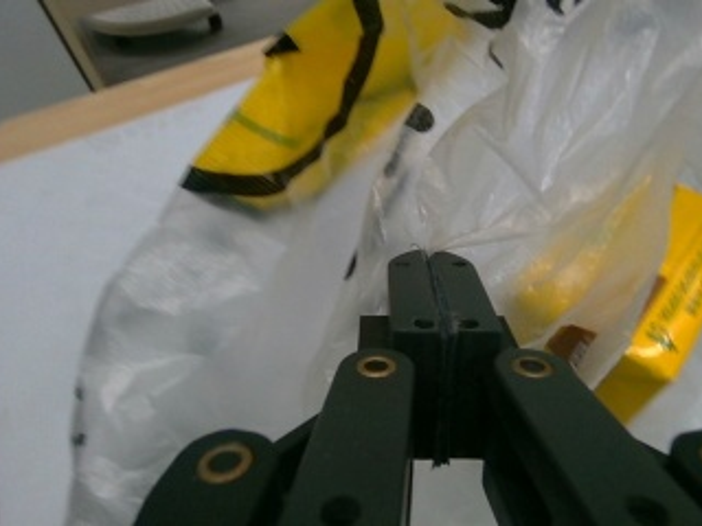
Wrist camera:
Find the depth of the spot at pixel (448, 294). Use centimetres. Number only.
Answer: 8.9
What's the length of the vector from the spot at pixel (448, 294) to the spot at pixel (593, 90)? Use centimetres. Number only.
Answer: 10.4
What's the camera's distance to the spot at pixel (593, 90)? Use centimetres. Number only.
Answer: 14.9
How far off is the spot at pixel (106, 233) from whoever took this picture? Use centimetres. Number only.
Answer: 29.5
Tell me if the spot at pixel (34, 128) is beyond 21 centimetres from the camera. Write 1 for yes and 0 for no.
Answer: 1
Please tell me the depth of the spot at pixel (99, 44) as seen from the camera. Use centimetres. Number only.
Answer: 179.2
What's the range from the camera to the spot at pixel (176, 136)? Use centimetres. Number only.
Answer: 35.2
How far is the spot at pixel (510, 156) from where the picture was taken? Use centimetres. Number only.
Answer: 14.3
